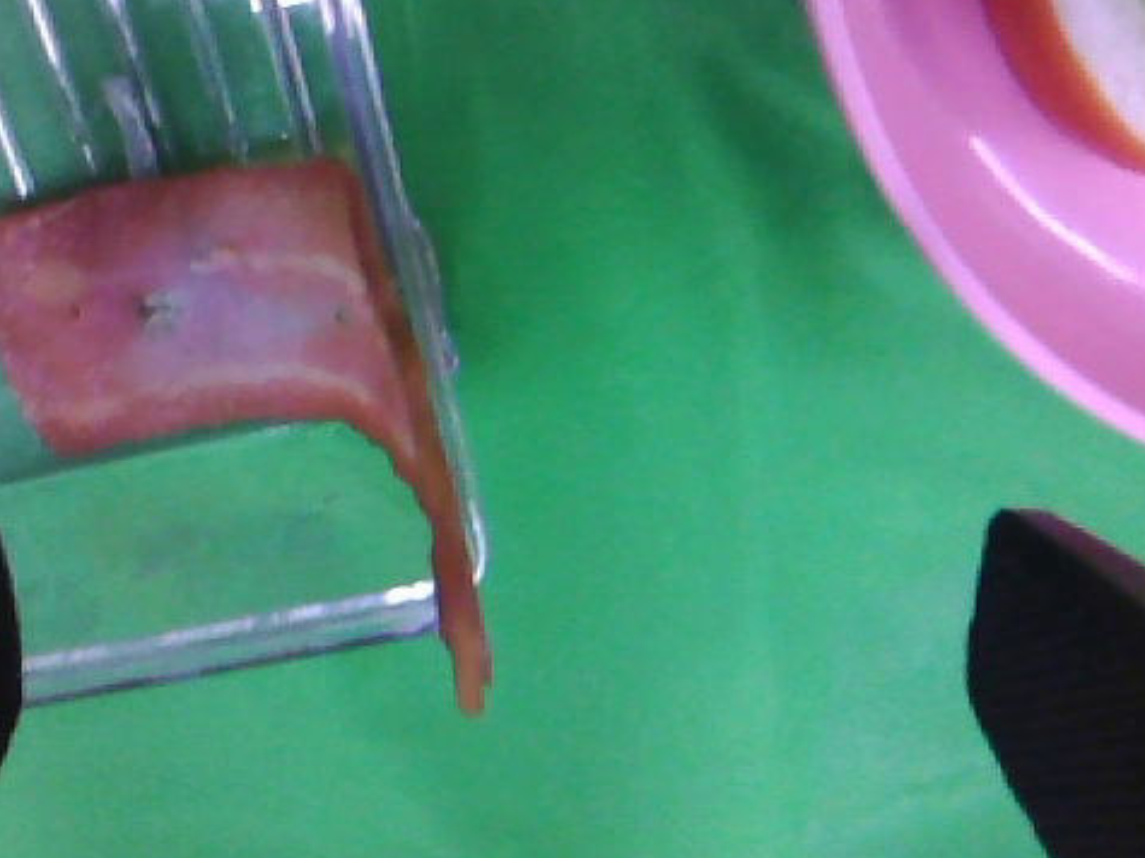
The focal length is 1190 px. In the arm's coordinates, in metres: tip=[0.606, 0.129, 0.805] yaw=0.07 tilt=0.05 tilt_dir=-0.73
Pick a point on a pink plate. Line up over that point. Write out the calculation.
Pink plate: pixel (1122, 280)
Spot straight below the gripper: (469, 302)
Gap right in the image: about 0.094 m
Gap up in the image: about 0.011 m
Image right, in the arm's axes = (cos(yaw), sin(yaw)) = (cos(0.07), sin(0.07)) = (0.998, 0.070)
Image up, in the arm's axes = (-sin(yaw), cos(yaw)) = (-0.070, 0.998)
Move = gap right * image right + gap up * image up = 0.094 * (0.998, 0.070) + 0.011 * (-0.070, 0.998) = (0.093, 0.018) m
Goal = tip + move = (0.606, 0.129) + (0.093, 0.018) = (0.699, 0.147) m
Distance to move = sqrt(0.093^2 + 0.018^2) = 0.095 m
Lined up before the move (within 0.02 m)? 0.095 >= 0.02, so no
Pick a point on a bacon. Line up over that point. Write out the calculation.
Bacon: pixel (222, 295)
Spot straight below the gripper: (469, 302)
Gap right in the image: about -0.038 m
Gap up in the image: about 0.003 m
Image right, in the arm's axes = (cos(yaw), sin(yaw)) = (cos(0.07), sin(0.07)) = (0.998, 0.070)
Image up, in the arm's axes = (-sin(yaw), cos(yaw)) = (-0.070, 0.998)
Move = gap right * image right + gap up * image up = -0.038 * (0.998, 0.070) + 0.003 * (-0.070, 0.998) = (-0.038, 0.000) m
Goal = tip + move = (0.606, 0.129) + (-0.038, 0.000) = (0.568, 0.129) m
Distance to move = sqrt((-0.038)^2 + 0.000^2) = 0.038 m
Lined up before the move (within 0.02 m)? 0.038 >= 0.02, so no
